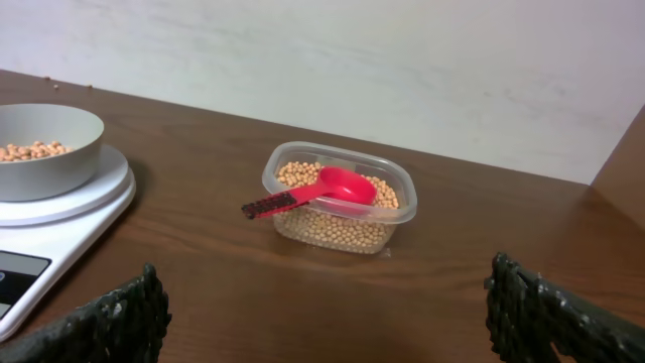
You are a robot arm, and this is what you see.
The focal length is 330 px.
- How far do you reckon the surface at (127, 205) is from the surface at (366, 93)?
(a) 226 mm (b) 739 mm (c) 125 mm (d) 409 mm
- d
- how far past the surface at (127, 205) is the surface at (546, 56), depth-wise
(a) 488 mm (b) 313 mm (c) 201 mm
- c
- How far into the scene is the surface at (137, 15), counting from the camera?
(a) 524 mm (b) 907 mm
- a
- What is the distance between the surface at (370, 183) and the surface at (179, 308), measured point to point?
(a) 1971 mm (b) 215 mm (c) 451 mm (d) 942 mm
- b
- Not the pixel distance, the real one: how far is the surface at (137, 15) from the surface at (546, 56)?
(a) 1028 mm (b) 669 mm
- b
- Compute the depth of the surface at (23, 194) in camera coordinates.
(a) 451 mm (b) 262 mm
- b
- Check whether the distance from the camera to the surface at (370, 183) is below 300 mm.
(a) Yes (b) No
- b
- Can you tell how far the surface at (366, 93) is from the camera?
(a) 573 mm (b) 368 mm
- a
